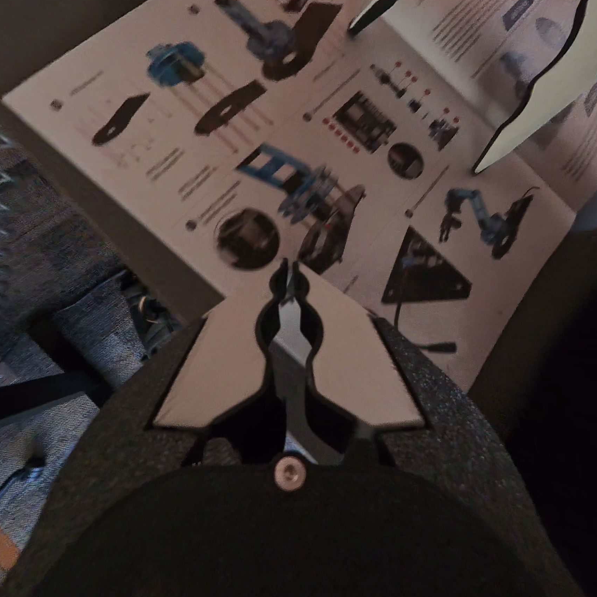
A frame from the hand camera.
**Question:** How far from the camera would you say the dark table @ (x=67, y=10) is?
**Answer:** about 145 millimeters

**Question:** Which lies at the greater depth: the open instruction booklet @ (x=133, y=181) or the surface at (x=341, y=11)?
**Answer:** the surface at (x=341, y=11)

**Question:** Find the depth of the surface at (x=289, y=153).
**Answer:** about 160 millimeters

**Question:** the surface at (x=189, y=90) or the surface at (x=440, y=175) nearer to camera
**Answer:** the surface at (x=189, y=90)

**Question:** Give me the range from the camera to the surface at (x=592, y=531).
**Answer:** about 138 millimeters

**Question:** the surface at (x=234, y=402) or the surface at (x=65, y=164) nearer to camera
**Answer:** the surface at (x=234, y=402)

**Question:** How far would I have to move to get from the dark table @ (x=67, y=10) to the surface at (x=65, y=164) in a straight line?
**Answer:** about 89 millimeters

